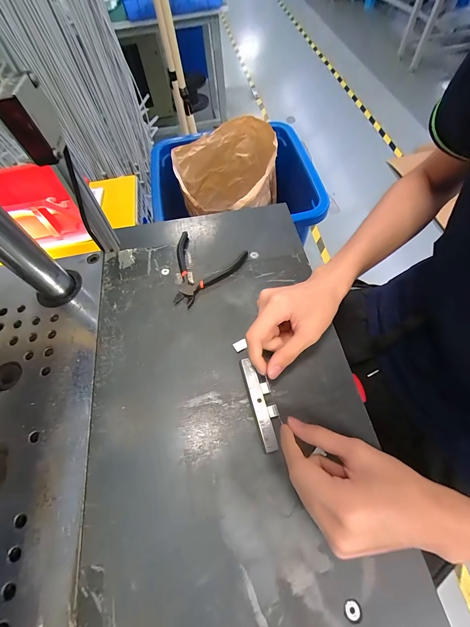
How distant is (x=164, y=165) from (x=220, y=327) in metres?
0.81

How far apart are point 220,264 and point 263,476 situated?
0.894ft

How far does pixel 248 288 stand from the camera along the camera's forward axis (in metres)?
0.38

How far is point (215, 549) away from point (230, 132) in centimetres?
102.5

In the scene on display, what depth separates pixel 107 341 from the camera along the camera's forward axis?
34.5cm

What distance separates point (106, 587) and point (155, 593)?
43 millimetres

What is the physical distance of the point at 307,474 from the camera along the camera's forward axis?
0.709ft

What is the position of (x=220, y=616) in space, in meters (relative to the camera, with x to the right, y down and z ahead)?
(-0.012, 0.249, 0.224)

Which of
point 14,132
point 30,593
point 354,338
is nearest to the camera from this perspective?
point 14,132

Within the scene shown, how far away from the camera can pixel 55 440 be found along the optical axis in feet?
0.96

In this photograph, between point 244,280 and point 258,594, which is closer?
point 258,594

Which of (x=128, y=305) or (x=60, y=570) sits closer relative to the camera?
(x=60, y=570)

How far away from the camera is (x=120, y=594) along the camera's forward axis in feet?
0.76

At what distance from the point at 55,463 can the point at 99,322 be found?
0.16m

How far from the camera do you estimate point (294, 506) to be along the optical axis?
0.26 m

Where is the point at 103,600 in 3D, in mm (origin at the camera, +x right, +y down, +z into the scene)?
(-110, 242, 230)

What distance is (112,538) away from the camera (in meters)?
0.25

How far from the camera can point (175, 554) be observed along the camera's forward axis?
9.57 inches

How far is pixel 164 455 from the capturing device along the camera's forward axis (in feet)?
0.93

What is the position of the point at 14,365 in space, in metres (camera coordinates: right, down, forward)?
(-0.275, 0.065, 0.339)

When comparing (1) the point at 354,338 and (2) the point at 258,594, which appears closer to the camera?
(2) the point at 258,594

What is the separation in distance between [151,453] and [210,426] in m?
0.07

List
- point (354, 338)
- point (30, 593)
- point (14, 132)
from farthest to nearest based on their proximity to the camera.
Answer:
1. point (354, 338)
2. point (30, 593)
3. point (14, 132)
